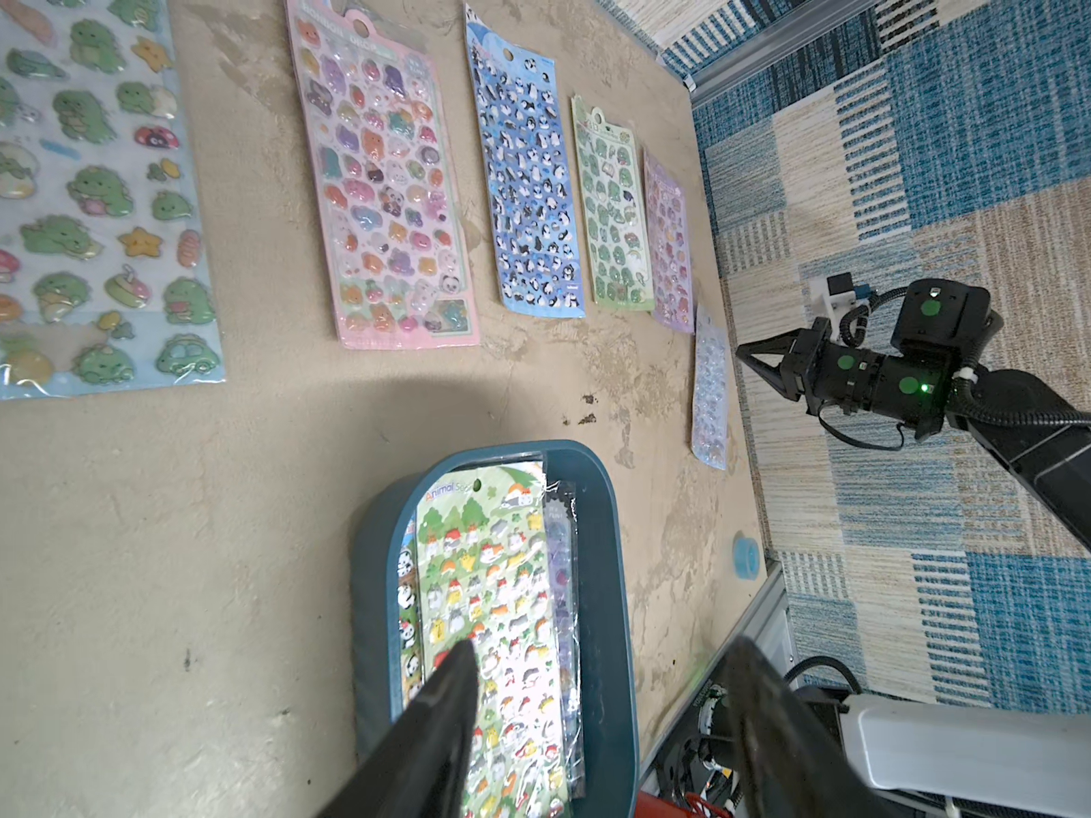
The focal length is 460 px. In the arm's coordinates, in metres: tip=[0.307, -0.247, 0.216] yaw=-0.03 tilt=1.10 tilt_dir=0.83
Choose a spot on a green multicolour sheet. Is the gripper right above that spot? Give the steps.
Green multicolour sheet: pixel (498, 601)
Going straight down, the gripper lands at: (276, 589)
Offset right in the picture ~ 0.117 m
Offset up in the picture ~ -0.016 m
Picture right, in the arm's axes = (cos(yaw), sin(yaw)) = (cos(-0.03), sin(-0.03)) = (1.000, -0.030)
Picture up, in the arm's axes = (-sin(yaw), cos(yaw)) = (0.030, 1.000)
Move = offset right * picture right + offset up * picture up = 0.117 * (1.000, -0.030) + (-0.016) * (0.030, 1.000) = (0.117, -0.020) m
Goal = tip + move = (0.307, -0.247) + (0.117, -0.020) = (0.424, -0.267) m
Distance to move = sqrt(0.117**2 + (-0.020)**2) = 0.119 m
Lined up (within 0.02 m)? 0.119 >= 0.02, so no
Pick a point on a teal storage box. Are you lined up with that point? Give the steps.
Teal storage box: pixel (604, 566)
Going straight down, the gripper lands at: (276, 589)
Offset right in the picture ~ 0.179 m
Offset up in the picture ~ 0.002 m
Picture right, in the arm's axes = (cos(yaw), sin(yaw)) = (cos(-0.03), sin(-0.03)) = (1.000, -0.030)
Picture up, in the arm's axes = (-sin(yaw), cos(yaw)) = (0.030, 1.000)
Move = offset right * picture right + offset up * picture up = 0.179 * (1.000, -0.030) + 0.002 * (0.030, 1.000) = (0.179, -0.003) m
Goal = tip + move = (0.307, -0.247) + (0.179, -0.003) = (0.486, -0.250) m
Distance to move = sqrt(0.179**2 + (-0.003)**2) = 0.179 m
Lined up (within 0.02 m)? 0.179 >= 0.02, so no
